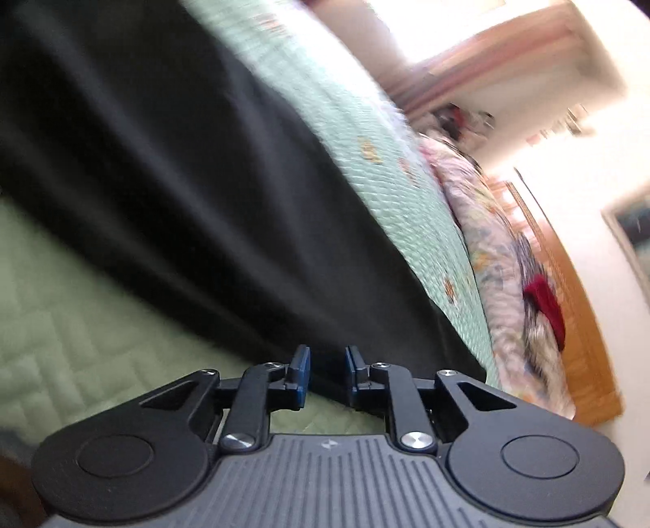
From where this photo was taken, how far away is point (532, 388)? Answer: 81.2 cm
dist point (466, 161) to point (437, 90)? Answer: 99.1 cm
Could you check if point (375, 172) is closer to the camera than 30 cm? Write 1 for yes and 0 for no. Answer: 0
